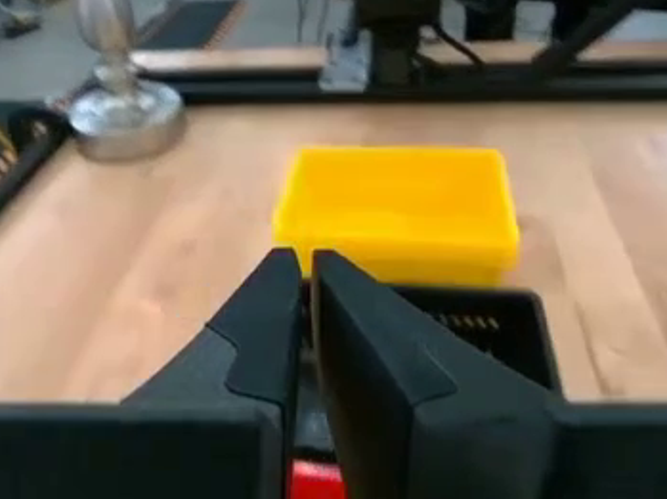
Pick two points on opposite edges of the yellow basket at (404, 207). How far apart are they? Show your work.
Actual size ≈ 15.2 cm
Edge pixels: (276, 216), (515, 216)
Size in the image = 515 − 276 = 239 px
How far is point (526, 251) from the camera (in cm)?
46.4
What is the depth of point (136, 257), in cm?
51.5
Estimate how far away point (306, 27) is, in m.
3.322
